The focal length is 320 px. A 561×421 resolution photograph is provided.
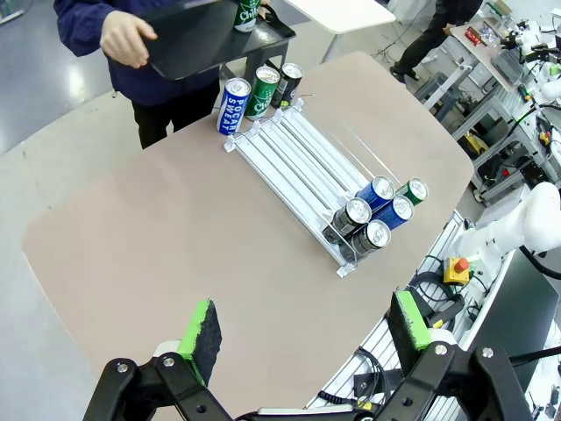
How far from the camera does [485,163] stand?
228.2 cm

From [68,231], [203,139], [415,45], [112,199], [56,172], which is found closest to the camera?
[68,231]

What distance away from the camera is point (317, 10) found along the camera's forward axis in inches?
42.75

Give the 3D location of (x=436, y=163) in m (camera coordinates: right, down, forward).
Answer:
(0.482, -0.157, 0.888)

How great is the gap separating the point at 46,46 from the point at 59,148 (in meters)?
1.077

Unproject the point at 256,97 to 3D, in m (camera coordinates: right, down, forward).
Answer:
(-0.051, -0.256, 0.663)

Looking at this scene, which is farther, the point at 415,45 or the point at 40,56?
the point at 415,45

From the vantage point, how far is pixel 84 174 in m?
1.428

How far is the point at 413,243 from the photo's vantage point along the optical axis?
28.96 inches

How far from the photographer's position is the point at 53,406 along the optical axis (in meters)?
0.955

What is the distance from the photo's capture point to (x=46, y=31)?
5.683 feet

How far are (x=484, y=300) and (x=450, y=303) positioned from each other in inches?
7.86

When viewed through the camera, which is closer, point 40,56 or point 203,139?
point 203,139

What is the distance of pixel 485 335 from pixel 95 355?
102.9 centimetres

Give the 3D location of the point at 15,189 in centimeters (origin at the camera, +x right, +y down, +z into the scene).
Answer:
(-140.2, -13.6, 125.9)

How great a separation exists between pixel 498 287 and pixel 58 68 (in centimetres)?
269.0

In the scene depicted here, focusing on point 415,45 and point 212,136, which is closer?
point 212,136

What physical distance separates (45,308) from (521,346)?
1.940m

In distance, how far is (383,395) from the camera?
0.684 m

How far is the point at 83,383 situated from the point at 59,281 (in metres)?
0.964

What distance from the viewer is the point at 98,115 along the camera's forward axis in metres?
1.586

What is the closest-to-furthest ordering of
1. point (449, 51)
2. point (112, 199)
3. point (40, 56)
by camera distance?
point (112, 199), point (40, 56), point (449, 51)

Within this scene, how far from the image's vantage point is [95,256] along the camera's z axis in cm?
50.9
